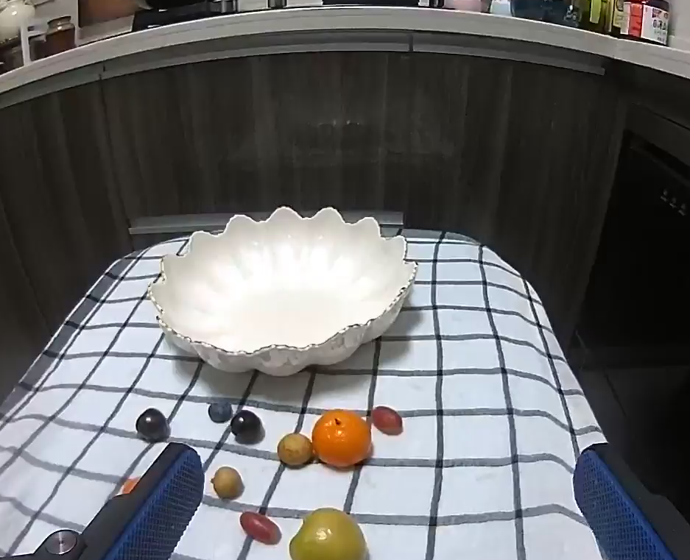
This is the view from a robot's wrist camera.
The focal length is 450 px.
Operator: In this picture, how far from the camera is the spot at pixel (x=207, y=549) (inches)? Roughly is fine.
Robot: 11
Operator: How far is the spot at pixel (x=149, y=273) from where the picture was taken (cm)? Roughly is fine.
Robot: 60
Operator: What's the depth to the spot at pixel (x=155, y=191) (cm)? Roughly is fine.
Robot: 86
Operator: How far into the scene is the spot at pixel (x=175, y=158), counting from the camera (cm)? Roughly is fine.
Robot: 83
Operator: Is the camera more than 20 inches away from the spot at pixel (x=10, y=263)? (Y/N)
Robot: Y
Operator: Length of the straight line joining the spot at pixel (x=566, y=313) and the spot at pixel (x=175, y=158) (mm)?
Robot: 899
